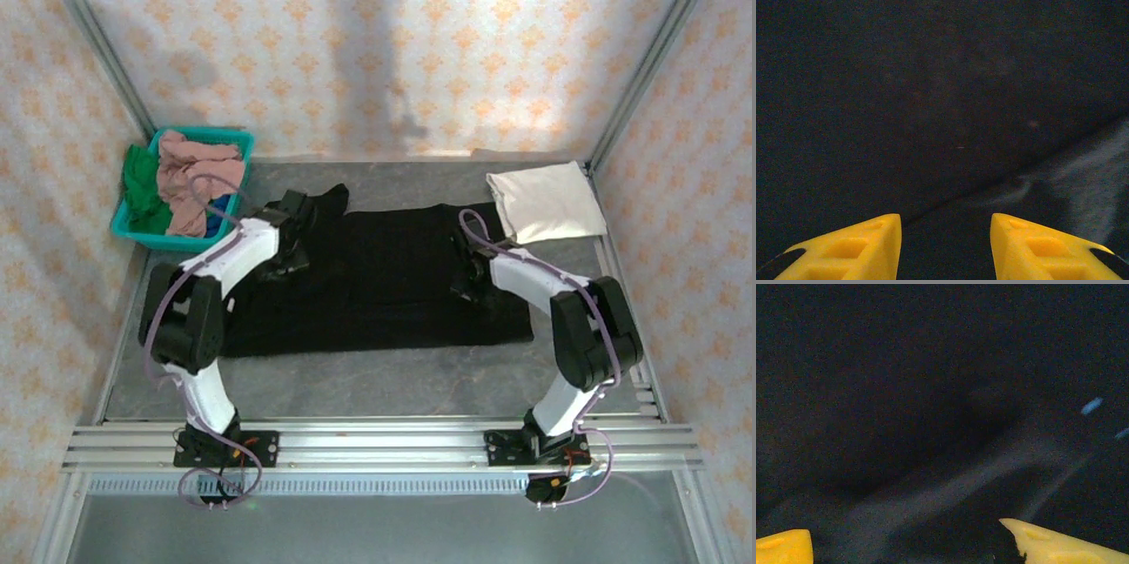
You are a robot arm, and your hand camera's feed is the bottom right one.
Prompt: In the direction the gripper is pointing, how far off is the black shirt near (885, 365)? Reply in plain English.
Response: The black shirt near (885, 365) is 82 millimetres ahead.

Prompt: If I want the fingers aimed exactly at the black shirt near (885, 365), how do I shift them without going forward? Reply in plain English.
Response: Slide 8 millimetres left and 30 millimetres up.

